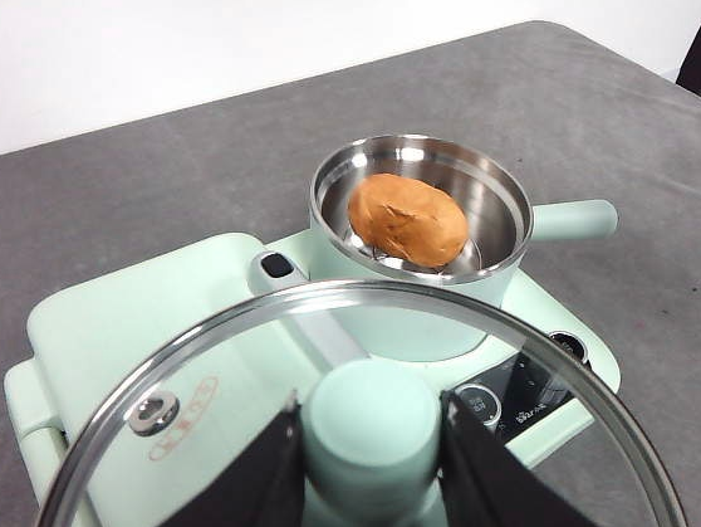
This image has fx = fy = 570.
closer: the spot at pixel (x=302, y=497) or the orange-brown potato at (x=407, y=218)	The spot at pixel (x=302, y=497)
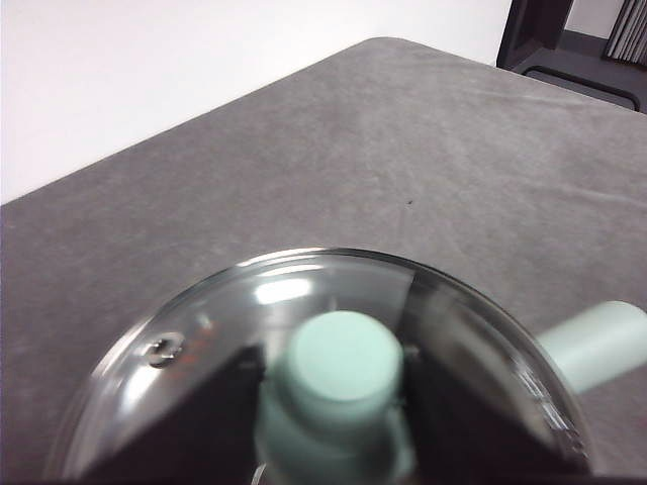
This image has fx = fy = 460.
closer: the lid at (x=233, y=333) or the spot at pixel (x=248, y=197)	The lid at (x=233, y=333)
